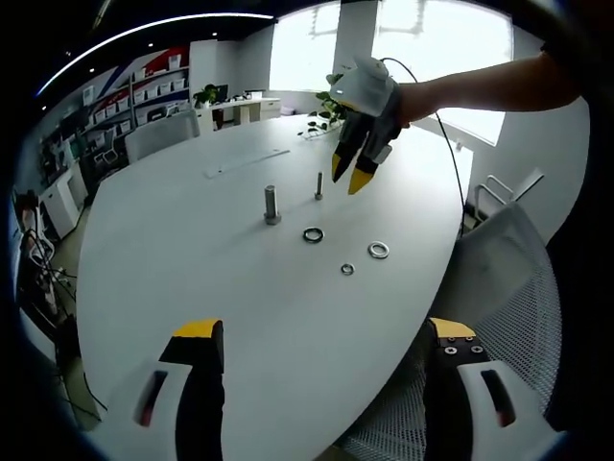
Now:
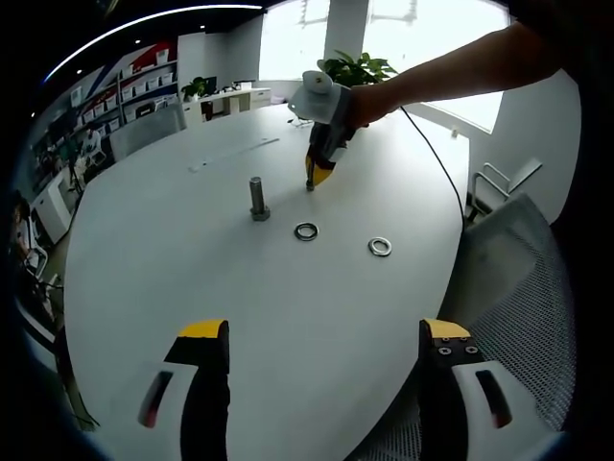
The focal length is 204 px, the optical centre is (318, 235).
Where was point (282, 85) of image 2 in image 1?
[291, 96]
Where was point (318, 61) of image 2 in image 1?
[327, 76]
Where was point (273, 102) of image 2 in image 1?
[283, 112]
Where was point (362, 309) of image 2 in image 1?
[360, 303]
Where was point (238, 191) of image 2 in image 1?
[250, 199]
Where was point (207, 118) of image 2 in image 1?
[218, 126]
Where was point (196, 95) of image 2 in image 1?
[207, 102]
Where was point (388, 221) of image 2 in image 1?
[387, 228]
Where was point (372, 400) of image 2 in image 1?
[367, 384]
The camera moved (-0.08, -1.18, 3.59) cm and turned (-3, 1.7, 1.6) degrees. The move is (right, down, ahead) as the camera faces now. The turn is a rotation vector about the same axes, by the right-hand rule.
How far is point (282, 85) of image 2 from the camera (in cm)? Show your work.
Same point in image 1: (291, 96)
Lens distortion: too large to triangulate
Depth ≈ 258.7 cm
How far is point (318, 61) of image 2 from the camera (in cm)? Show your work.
Same point in image 1: (327, 76)
Lens distortion: too large to triangulate
Depth ≈ 64.0 cm
